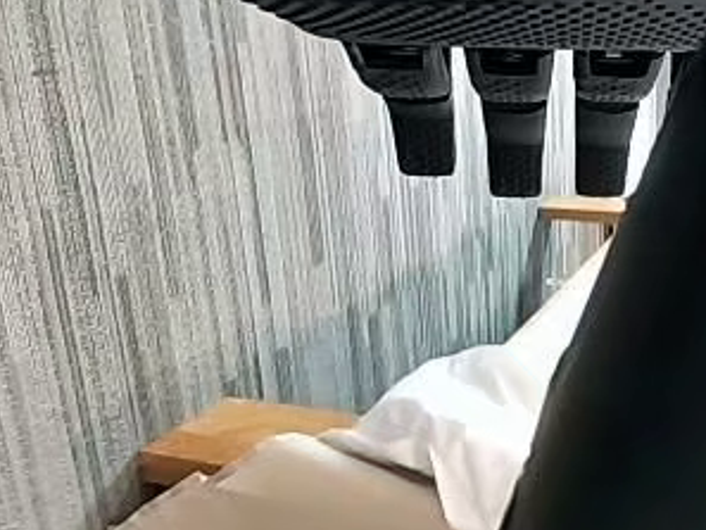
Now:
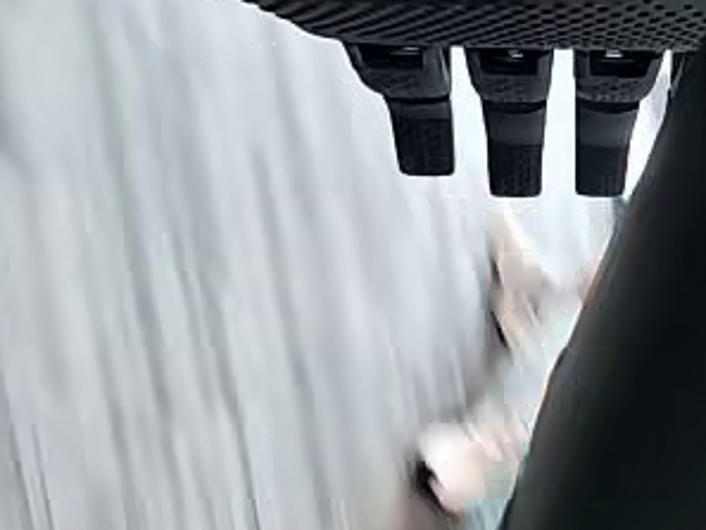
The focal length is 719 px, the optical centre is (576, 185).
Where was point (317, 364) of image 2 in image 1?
[329, 158]
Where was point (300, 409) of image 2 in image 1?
[313, 193]
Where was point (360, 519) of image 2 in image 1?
[356, 290]
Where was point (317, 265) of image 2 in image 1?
[334, 70]
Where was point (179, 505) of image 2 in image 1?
[215, 251]
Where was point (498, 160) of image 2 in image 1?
on the gripper
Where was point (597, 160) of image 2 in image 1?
on the gripper
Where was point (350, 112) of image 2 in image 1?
out of view
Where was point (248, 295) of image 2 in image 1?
[275, 88]
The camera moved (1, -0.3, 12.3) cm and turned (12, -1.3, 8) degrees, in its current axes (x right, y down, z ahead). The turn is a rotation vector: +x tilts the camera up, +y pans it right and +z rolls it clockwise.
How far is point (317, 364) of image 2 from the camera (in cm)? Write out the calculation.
In image 1: (329, 158)
Lens distortion: small
Corrected for the turn = (329, 158) rotated by (-12, 1.3, -8) degrees = (352, 343)
Parallax in x = 352 − 317 = 35 px
Pixels from centre = 352 − 576 = -224 px
Depth = (focal length × move right − pixels from centre × move ahead) / parallax = (719 × 1 − (-224) × 12.3) / 35 = (719 − (-2755.2)) / 35 = 3474.2 / 35 = 99.3 cm
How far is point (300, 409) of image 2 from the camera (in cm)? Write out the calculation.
In image 1: (313, 193)
Lens distortion: small
Corrected for the turn = (313, 193) rotated by (-12, 1.3, -8) degrees = (338, 382)
Parallax in x = 338 − 300 = 38 px
Pixels from centre = 338 − 576 = -238 px
Depth = (focal length × move right − pixels from centre × move ahead) / parallax = (719 × 1 − (-238) × 12.3) / 38 = (719 − (-2927.4)) / 38 = 3646.4 / 38 = 96.0 cm
